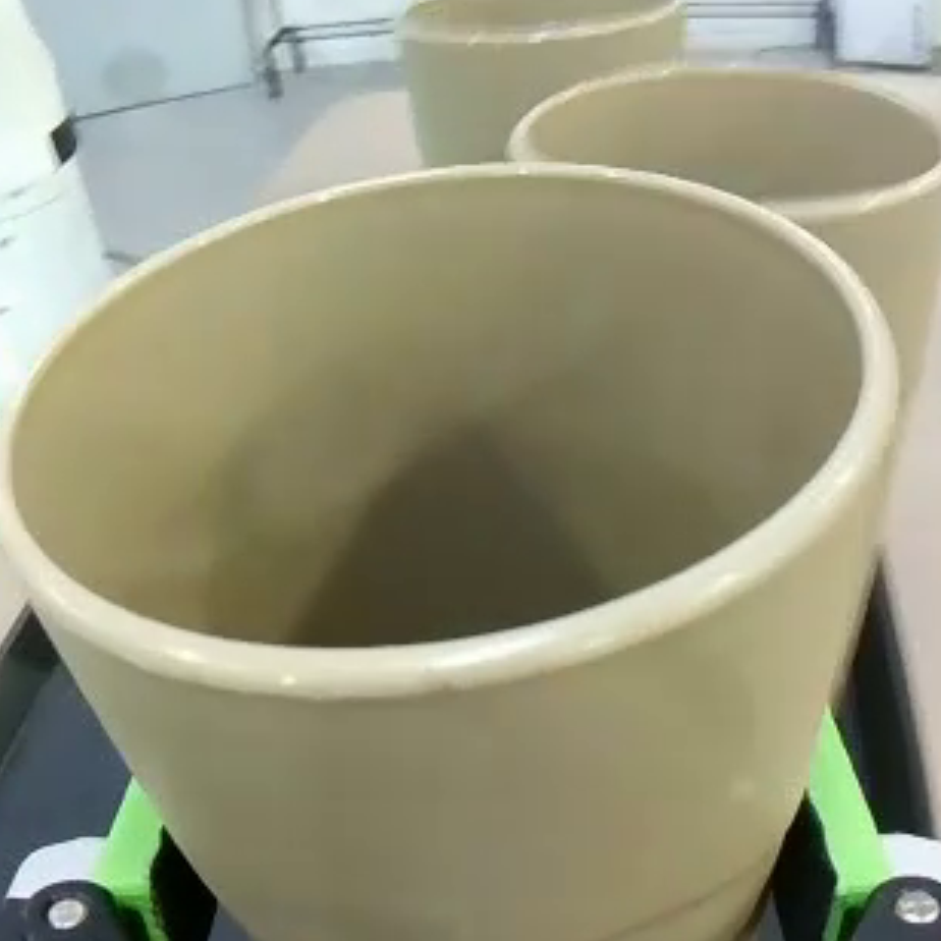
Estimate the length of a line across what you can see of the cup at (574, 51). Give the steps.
Real size ≈ 7.9 cm
Endpoints: (406, 86), (681, 29)
Size in the image = √((681 − 406)² + (86 − 29)²) = 281 px
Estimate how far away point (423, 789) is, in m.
0.072
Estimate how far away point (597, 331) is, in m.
0.126
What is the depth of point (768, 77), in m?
0.229
